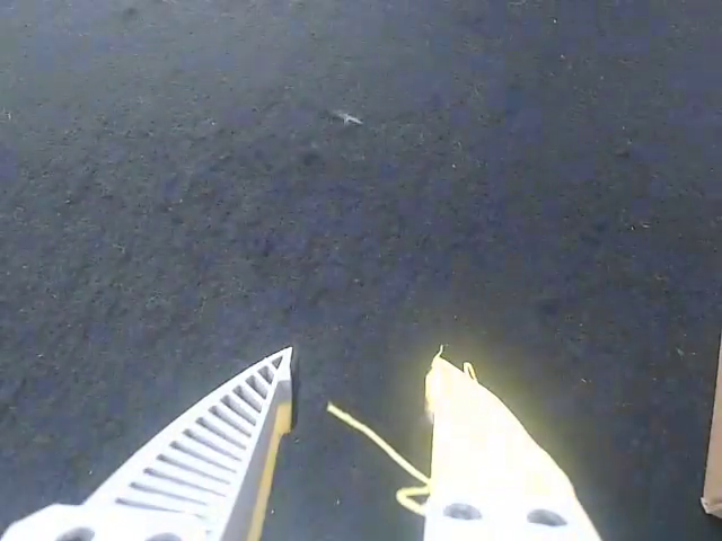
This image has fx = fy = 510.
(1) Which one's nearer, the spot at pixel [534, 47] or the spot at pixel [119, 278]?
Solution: the spot at pixel [119, 278]
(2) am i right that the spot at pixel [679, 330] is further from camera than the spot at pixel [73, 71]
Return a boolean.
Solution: false
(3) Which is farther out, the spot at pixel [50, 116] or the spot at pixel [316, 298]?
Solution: the spot at pixel [50, 116]
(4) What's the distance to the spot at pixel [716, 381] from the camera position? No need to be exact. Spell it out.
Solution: nineteen centimetres
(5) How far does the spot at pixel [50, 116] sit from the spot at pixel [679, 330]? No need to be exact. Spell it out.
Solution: thirty-two centimetres
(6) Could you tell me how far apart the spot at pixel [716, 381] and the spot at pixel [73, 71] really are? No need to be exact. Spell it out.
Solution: thirty-five centimetres
